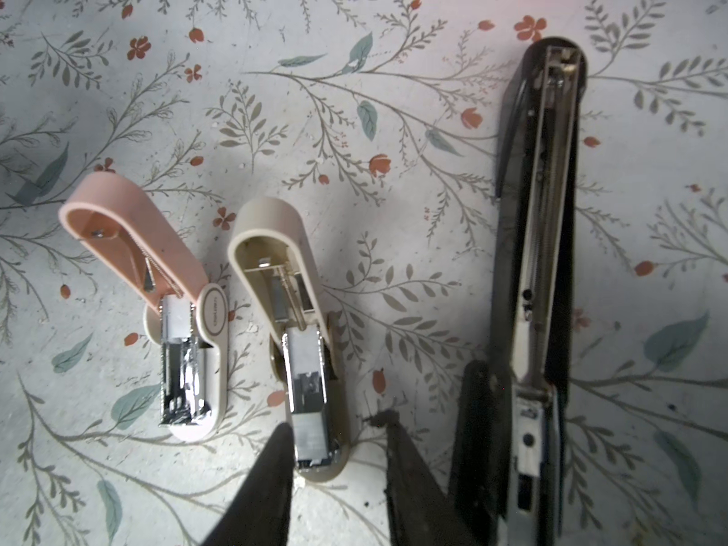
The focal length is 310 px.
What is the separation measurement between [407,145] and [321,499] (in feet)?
0.542

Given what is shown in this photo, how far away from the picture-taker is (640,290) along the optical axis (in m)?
0.148

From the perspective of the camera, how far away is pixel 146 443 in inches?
5.61

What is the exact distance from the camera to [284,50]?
0.582 feet

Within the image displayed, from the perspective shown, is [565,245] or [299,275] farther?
[565,245]

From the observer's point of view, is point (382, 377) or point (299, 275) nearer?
point (299, 275)

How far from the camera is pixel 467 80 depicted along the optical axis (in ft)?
0.556

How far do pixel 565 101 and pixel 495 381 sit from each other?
11.1 cm

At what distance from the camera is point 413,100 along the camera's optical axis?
16.8 cm

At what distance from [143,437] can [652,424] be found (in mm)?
227

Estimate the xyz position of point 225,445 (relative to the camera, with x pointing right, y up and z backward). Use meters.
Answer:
(-0.066, -0.076, -0.142)

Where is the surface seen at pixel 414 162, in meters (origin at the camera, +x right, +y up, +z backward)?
(0.025, 0.055, -0.162)

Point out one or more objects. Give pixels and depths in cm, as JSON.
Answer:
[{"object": "pink stapler", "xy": [165, 303], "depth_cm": 13.2}, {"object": "long black stapler", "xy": [538, 265], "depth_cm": 12.7}, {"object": "beige stapler", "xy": [297, 331], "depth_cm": 12.3}]

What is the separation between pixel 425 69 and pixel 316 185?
0.087 metres

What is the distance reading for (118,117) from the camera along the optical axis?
174mm

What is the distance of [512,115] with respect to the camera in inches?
5.73

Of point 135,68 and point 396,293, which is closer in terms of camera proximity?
point 396,293

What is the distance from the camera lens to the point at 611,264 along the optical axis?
15.0cm
